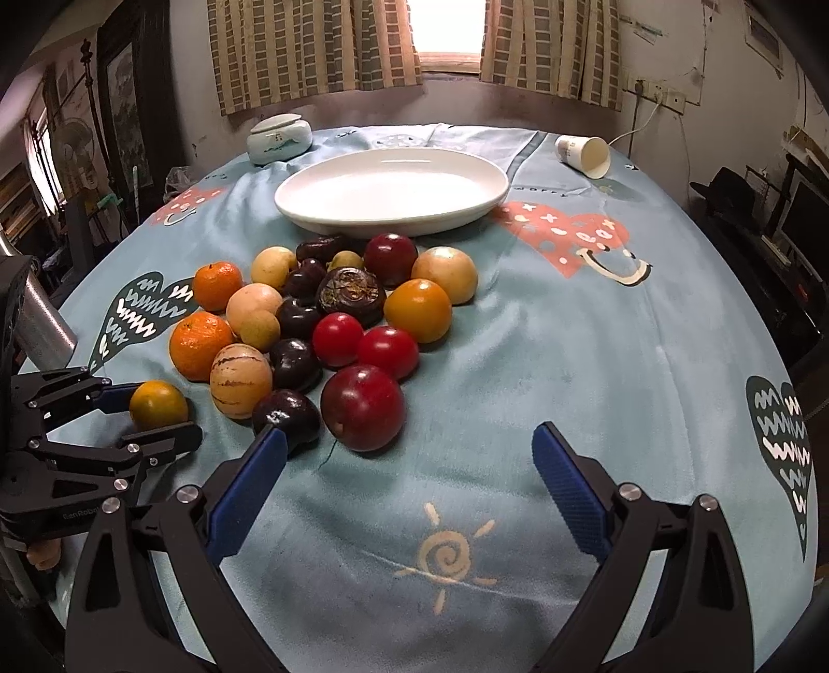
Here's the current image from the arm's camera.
Question: Do you know how wide the red fruit located at column 361, row 400 is (mm)? A rough figure will do. Use a full sentence.
Answer: The red fruit located at column 361, row 400 is approximately 40 mm in width.

Question: i need the depth for the red fruit located at column 361, row 400
Give it in mm. A rough figure will do. Use a full sentence.
Answer: The z-distance from the camera to the red fruit located at column 361, row 400 is 136 mm.

